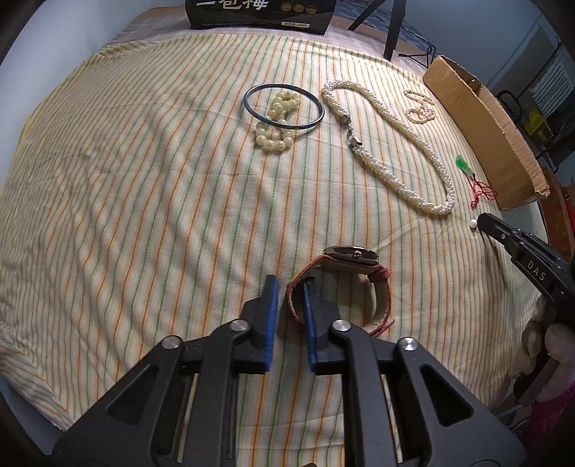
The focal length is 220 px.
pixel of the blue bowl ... Blue bowl not found.
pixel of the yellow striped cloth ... (126, 187)
